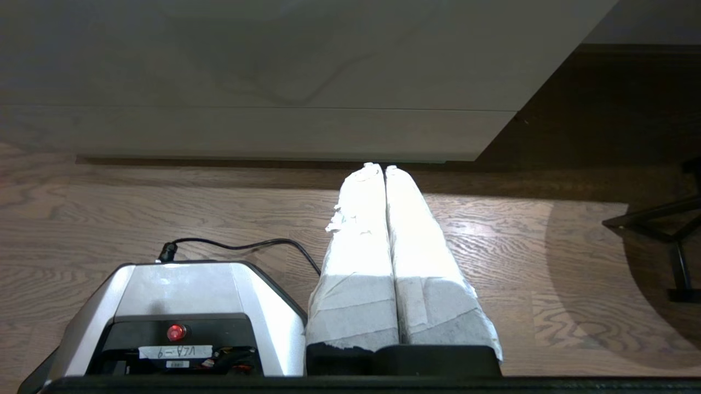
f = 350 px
1. Quick check: how far is the point at (572, 331) from the point at (573, 200)? Give it in inches.
12.3
2. Which is further off, the point at (199, 125) or the point at (470, 202)?
point at (470, 202)
3. Tell me if the point at (526, 314) is nearer to the camera than 10in. Yes or no?
No
